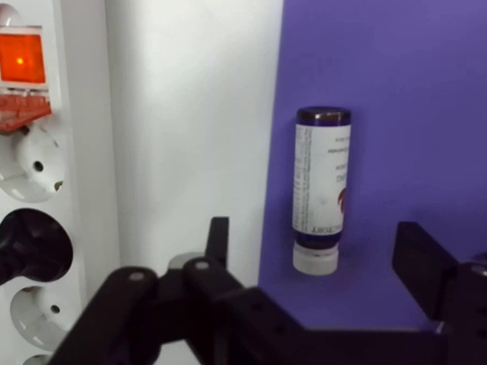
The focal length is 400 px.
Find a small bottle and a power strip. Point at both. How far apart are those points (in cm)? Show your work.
Small bottle: pixel (321, 181), depth ≈ 18.6 cm
Power strip: pixel (87, 132), depth ≈ 18.8 cm
Offset in the image plane ≈ 11.2 cm
Depth offset = 18.8 − 18.6 = 0.2 cm
Total distance = √(offset in the image plane² + depth offset²) = √(11.2² + 0.2²) = 11.2 cm
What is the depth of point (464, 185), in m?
0.191
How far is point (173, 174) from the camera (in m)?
0.216
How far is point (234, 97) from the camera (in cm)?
19.9
